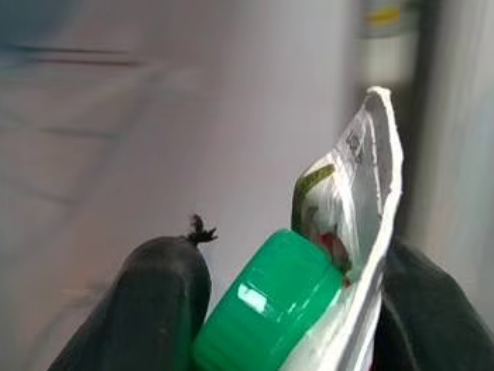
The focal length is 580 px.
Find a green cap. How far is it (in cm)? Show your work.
Pixel: (290, 282)
Edges: (226, 291), (297, 342)
Apparent size = √((297 − 226)² + (342 − 291)²) = 87 px
Actual size ≈ 1.1 cm
Distance from the camera = focal length × actual size / apparent size = 580 × 1.1 / 87 = 7.3 cm
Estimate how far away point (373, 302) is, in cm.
7.1
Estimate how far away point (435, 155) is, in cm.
30.6
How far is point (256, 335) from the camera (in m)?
0.073
